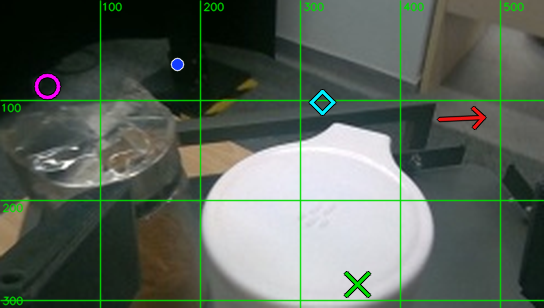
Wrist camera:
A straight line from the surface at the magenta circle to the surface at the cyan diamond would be 1.02 meters long.
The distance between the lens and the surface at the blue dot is 1.67 meters.
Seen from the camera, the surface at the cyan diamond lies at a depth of 1.78 meters.
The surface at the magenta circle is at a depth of 1.81 meters.
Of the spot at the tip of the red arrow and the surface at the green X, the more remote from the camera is the spot at the tip of the red arrow.
